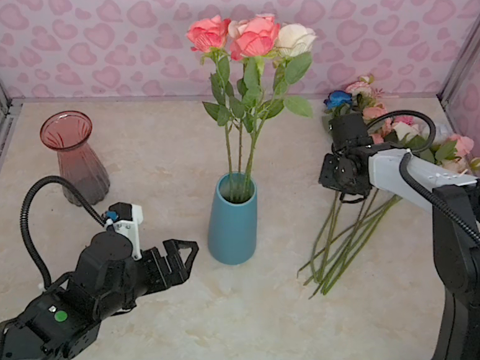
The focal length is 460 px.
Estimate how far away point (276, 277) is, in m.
0.920
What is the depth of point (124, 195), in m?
1.038
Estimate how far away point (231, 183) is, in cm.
82.0
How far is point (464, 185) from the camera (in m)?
0.577
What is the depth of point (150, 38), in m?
1.131
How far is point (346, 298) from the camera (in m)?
0.896
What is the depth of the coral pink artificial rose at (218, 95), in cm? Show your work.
Real span ≈ 27.0 cm
Opposite edges: (205, 16), (230, 174)
Span in pixels = √((230 − 205)² + (174 − 16)²) = 160 px
Depth = focal length × real span ÷ span in pixels = 460 × 27.0 ÷ 160 = 77.6 cm
